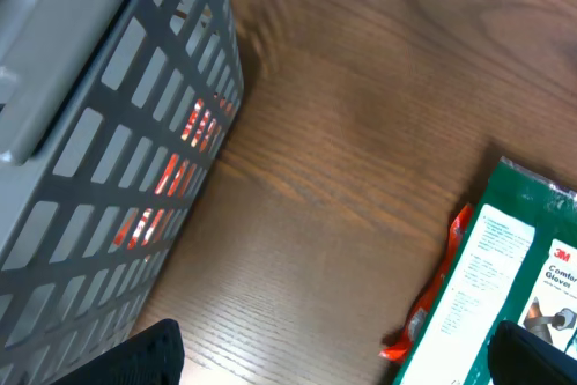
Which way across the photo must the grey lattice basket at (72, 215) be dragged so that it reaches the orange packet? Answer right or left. Right.
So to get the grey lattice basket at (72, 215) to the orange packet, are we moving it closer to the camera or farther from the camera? Farther.
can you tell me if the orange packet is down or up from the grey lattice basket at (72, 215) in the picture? Down.
